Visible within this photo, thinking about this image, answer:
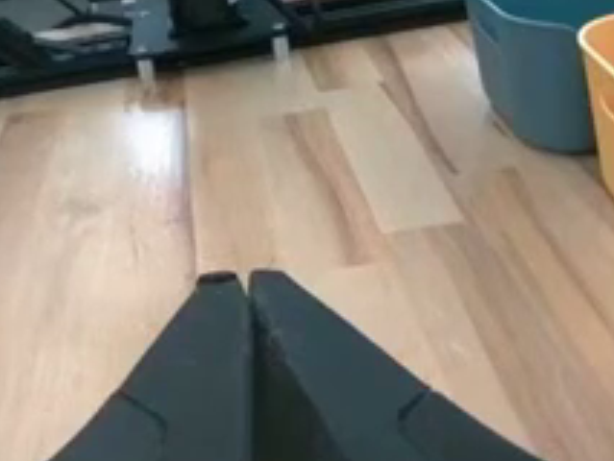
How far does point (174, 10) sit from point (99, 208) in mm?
252

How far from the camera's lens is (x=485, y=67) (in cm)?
56.8

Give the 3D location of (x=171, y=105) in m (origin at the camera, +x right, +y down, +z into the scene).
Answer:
(-0.099, -0.090, 0.665)

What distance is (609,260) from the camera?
1.429ft

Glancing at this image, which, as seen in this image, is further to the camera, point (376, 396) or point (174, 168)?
point (174, 168)

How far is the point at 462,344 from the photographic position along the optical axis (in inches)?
15.57

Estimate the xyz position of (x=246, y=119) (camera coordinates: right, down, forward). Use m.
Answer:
(-0.042, -0.075, 0.627)

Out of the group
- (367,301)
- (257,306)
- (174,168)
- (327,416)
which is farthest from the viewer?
(174,168)

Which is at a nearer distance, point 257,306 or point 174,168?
point 257,306

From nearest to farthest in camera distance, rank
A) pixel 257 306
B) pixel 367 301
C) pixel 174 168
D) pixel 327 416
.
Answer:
pixel 327 416, pixel 257 306, pixel 367 301, pixel 174 168

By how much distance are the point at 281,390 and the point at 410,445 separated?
1.8 cm

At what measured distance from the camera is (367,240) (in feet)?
1.555

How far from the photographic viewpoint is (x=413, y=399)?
0.252 ft

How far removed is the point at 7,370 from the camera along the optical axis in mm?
408

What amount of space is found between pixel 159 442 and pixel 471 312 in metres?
0.355

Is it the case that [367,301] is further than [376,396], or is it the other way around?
[367,301]

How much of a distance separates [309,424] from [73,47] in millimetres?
723

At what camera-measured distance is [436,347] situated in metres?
0.395

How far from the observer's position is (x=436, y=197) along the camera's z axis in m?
0.504

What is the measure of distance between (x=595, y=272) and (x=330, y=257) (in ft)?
0.386

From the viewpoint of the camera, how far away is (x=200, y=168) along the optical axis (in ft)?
1.860

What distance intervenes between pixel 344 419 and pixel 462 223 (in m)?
0.411

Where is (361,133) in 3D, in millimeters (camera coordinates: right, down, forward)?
(31, -60, 585)
